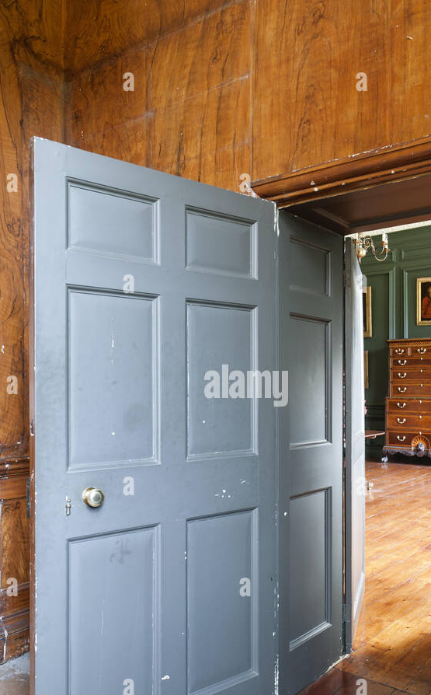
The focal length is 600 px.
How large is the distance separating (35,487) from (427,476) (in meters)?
7.55

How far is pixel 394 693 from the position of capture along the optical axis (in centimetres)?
253

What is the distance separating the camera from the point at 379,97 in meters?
2.27

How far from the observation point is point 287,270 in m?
2.62

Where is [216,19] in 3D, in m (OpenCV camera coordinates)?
(0.01, -1.41, 2.80)

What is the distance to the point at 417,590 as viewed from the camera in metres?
3.76

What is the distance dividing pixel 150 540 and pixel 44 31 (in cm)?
291

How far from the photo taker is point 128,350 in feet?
6.80

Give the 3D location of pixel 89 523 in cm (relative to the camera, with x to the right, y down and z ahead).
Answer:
(-41, 57, 191)

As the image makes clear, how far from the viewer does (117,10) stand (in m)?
3.27

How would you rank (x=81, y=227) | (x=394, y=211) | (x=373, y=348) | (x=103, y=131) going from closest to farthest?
(x=81, y=227) → (x=394, y=211) → (x=103, y=131) → (x=373, y=348)

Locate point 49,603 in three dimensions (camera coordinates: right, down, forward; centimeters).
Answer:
(-52, 80, 181)

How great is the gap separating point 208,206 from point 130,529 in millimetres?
1214

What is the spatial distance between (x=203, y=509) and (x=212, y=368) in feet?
1.76

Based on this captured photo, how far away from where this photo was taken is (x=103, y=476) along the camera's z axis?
1.94 metres

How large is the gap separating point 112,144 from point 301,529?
2152mm

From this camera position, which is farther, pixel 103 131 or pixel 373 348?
pixel 373 348

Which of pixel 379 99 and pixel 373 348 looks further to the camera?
pixel 373 348

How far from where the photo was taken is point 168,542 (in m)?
2.10

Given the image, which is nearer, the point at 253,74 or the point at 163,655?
the point at 163,655

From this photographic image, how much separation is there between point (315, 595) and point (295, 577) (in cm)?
23

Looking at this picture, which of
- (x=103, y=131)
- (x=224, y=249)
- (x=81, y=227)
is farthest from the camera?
(x=103, y=131)

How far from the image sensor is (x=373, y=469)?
921 centimetres
